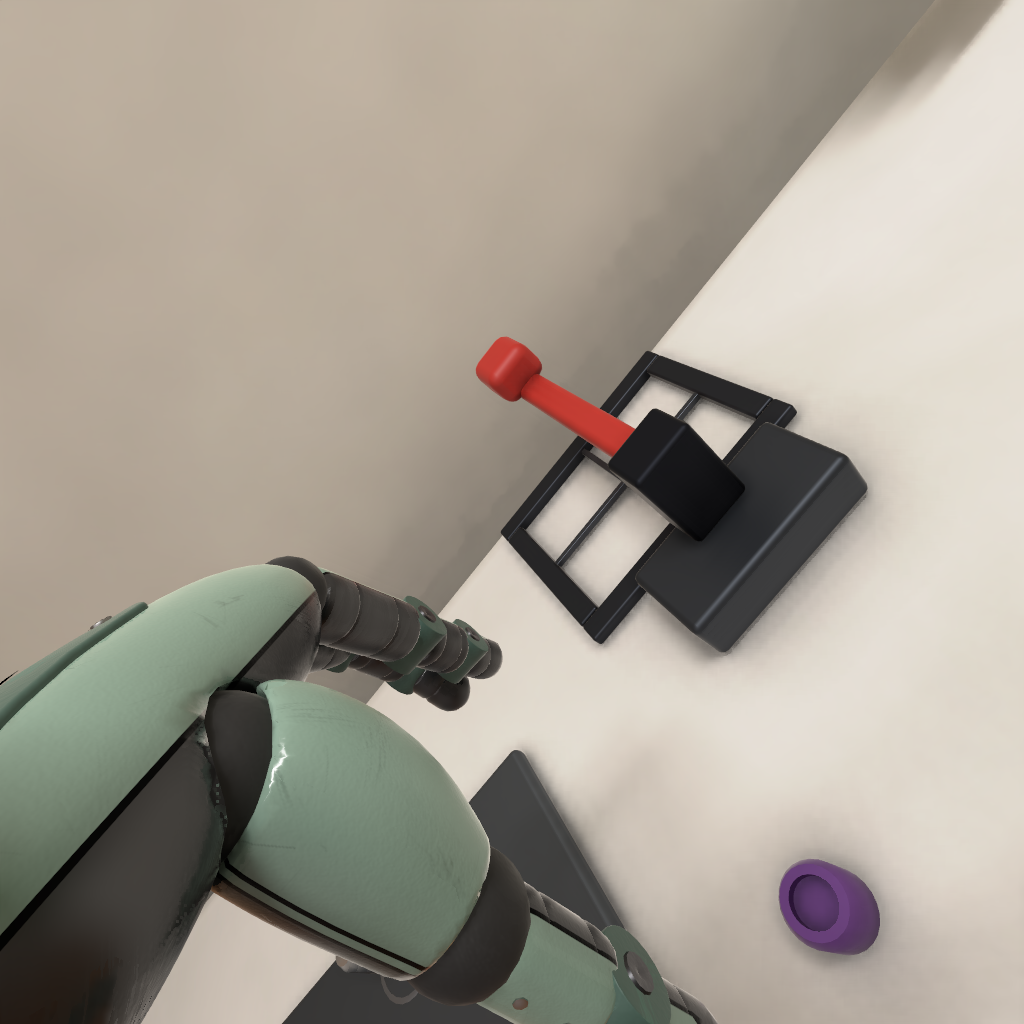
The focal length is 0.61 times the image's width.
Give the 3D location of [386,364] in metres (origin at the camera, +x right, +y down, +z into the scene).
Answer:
(-0.094, -0.111, 0.477)

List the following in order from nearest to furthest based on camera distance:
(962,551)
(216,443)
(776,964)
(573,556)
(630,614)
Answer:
(776,964), (962,551), (630,614), (573,556), (216,443)

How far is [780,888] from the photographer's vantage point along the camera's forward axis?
21.3cm

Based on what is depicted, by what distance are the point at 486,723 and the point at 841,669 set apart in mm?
199

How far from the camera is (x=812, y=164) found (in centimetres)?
41.6

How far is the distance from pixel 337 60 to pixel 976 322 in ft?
1.250

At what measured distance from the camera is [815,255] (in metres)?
0.374

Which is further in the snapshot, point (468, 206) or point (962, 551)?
point (468, 206)

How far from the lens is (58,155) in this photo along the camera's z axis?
0.352m

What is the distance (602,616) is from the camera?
1.122ft

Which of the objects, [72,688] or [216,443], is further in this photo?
[216,443]

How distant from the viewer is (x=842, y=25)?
1.678 ft

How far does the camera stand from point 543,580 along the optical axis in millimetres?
388

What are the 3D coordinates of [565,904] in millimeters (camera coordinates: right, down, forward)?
(23, 171, 276)

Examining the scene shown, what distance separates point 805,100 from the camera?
52.6 centimetres

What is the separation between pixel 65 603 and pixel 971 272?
58.8 centimetres

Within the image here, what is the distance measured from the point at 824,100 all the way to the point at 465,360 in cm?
37.7

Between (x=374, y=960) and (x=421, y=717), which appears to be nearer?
(x=374, y=960)

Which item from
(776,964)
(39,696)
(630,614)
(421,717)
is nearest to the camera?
(39,696)

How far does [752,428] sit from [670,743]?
0.542ft

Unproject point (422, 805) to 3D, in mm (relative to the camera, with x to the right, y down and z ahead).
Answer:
(-11, 35, 76)

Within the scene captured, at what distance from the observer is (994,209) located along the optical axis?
30.7 centimetres

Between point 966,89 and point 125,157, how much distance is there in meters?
0.478
